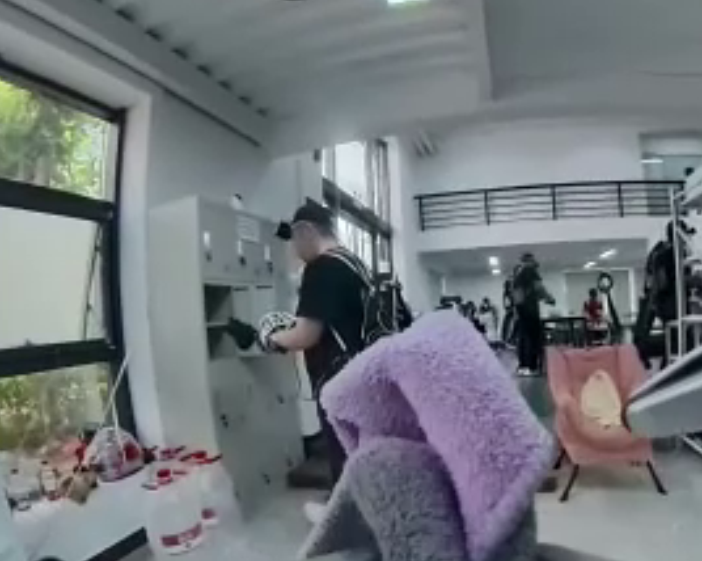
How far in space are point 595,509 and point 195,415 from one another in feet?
7.568

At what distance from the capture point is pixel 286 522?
81.77 inches

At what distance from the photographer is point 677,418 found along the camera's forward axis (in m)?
0.172

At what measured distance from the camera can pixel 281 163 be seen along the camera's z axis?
3977 millimetres

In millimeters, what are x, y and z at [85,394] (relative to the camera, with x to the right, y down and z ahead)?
(-1628, 619, 2196)

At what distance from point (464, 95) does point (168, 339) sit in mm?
2626

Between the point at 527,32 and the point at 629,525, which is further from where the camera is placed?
the point at 527,32

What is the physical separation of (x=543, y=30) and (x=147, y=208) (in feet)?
8.879

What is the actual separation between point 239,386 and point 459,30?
2611 millimetres

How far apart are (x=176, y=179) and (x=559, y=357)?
9.481 feet

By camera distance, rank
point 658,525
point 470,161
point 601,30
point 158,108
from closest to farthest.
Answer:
point 658,525, point 601,30, point 158,108, point 470,161

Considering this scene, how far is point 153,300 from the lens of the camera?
2340 millimetres

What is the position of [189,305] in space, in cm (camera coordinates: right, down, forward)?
(-90.2, 12.2, 221.6)

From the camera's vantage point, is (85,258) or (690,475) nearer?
(690,475)

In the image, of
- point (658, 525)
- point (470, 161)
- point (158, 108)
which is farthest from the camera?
point (470, 161)

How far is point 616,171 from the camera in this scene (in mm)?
5559

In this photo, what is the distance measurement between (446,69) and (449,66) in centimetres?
4.9

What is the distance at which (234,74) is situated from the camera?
9.396 feet

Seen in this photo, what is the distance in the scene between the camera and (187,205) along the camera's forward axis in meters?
2.275

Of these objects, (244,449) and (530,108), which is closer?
(244,449)

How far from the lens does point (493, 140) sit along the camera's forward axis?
6179 millimetres

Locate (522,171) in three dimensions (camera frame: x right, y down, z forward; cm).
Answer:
(270.9, -185.7, 600.7)

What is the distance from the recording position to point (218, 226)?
7.834ft
